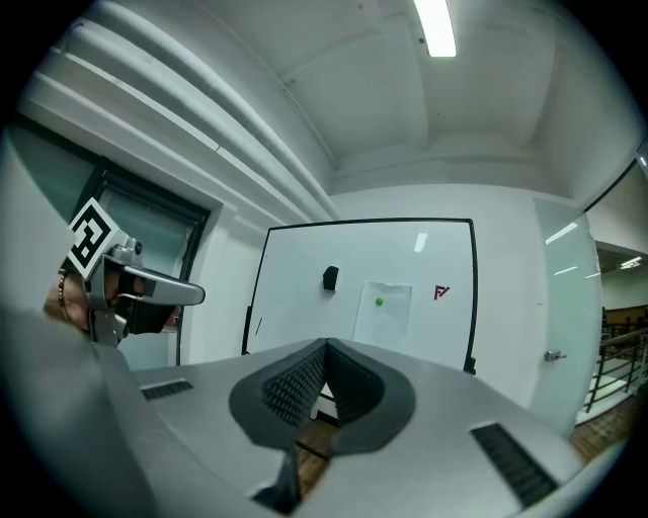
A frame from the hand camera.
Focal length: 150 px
[request] Looking at this photo, what's the depth of point column 376, row 296 (cm)?
[reply] 63.1
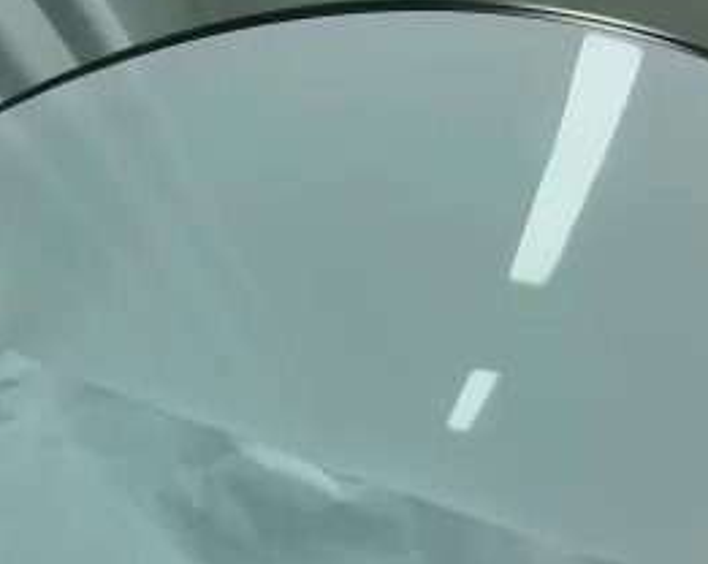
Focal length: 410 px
[request] Looking at this photo, what's the depth of point column 226, row 559 (cm)?
[reply] 9.3
